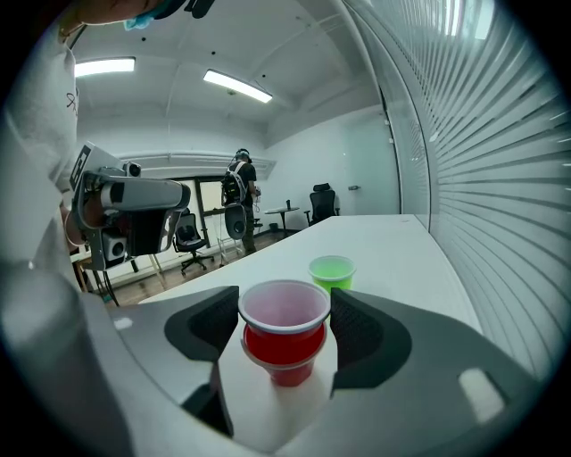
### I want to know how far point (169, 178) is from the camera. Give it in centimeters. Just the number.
239.0

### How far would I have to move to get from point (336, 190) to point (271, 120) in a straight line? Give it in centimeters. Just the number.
294.3

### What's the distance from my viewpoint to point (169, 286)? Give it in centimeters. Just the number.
163.8

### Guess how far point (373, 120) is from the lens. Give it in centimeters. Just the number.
190.1

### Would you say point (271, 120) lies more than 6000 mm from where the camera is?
no

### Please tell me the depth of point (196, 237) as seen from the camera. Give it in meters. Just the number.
2.507

